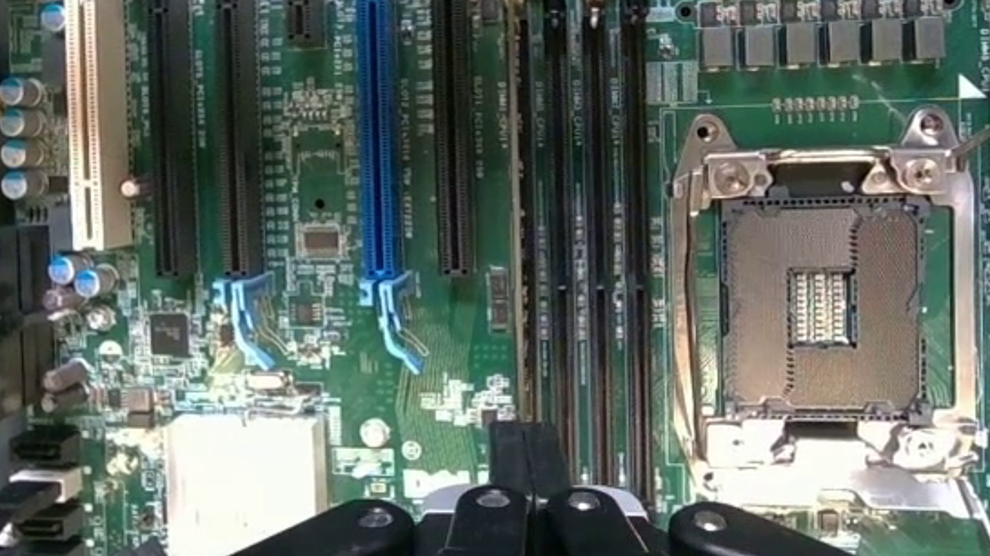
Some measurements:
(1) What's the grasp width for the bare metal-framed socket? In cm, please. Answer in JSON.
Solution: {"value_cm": 7.8}
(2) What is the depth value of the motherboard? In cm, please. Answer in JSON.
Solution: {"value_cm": 20.4}
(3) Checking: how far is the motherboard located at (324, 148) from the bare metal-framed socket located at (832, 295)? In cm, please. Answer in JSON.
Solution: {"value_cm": 14.3}
